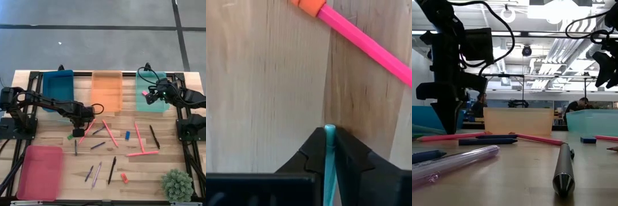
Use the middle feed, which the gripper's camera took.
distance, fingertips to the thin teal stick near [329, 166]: 0.7 inches
